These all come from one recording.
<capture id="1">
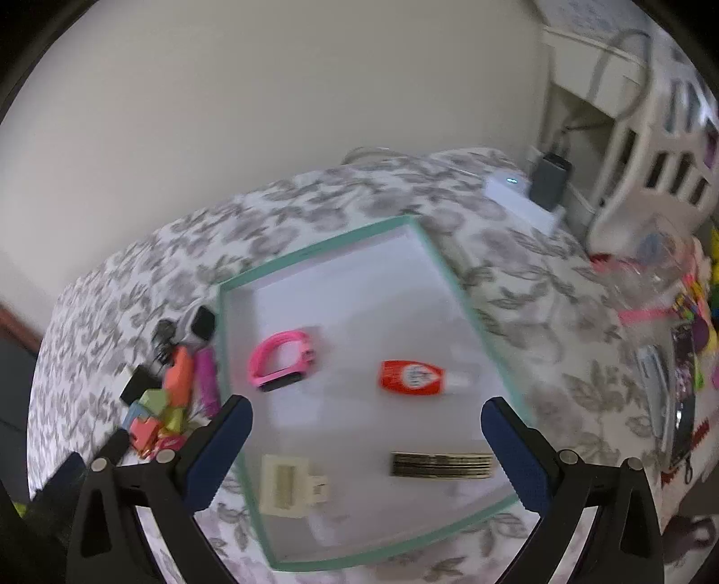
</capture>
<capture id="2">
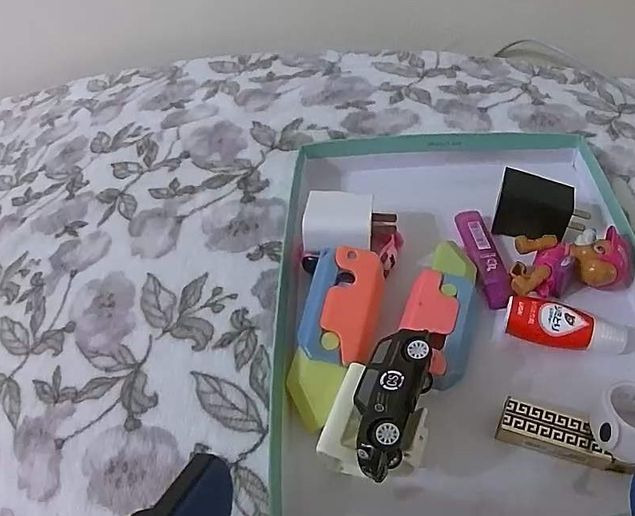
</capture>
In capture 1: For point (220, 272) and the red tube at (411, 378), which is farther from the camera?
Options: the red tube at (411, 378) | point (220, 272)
point (220, 272)
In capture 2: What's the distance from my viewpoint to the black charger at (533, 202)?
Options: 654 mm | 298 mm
298 mm
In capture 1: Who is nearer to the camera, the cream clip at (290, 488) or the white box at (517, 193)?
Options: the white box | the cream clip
the cream clip
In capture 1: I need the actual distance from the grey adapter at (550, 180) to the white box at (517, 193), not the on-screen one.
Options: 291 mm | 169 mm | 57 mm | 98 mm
57 mm
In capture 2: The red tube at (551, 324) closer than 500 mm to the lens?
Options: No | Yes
Yes
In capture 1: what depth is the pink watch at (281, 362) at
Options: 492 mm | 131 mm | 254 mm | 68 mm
254 mm
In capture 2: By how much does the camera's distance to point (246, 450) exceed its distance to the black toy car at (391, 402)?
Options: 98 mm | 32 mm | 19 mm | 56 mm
56 mm
